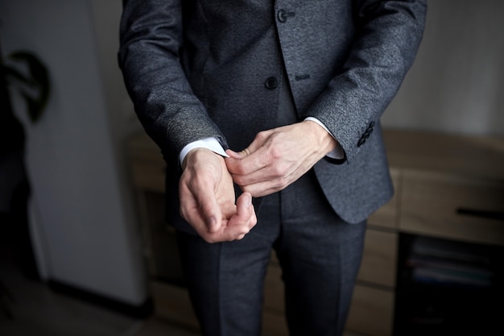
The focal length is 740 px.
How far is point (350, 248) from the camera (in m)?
1.58
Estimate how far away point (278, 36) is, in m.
1.43
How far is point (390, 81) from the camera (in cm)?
139.8
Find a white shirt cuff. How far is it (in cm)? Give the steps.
Pixel: (203, 144)
Endpoints: (180, 151), (221, 145)
Size in pixels = √((221 - 180)² + (151 - 145)²) = 41 px
Real size ≈ 7.5 cm
Distance from the camera = focal length · real size / size in pixels = 740 · 7.5 / 41 = 135.4 cm
